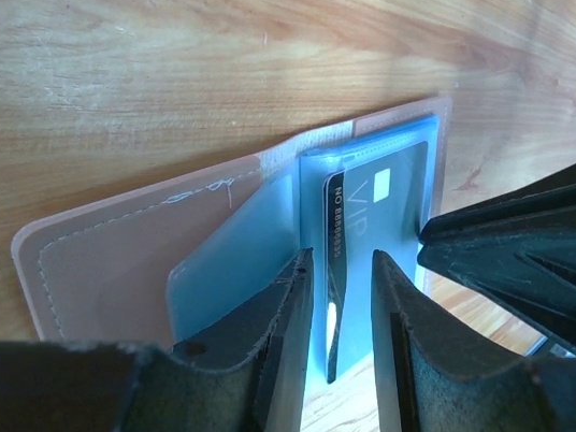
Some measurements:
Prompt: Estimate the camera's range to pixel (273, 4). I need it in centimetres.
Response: The camera is 12.2 cm from pixel (273, 4).

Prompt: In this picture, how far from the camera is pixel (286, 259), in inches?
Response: Somewhere near 6.0 in.

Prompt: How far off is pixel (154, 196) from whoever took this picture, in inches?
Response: Looks like 4.6 in.

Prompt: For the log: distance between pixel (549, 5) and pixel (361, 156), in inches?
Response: That's roughly 7.1 in.

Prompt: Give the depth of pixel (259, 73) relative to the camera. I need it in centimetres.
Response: Somewhere near 12.6 cm.

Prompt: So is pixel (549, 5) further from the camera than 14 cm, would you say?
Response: Yes

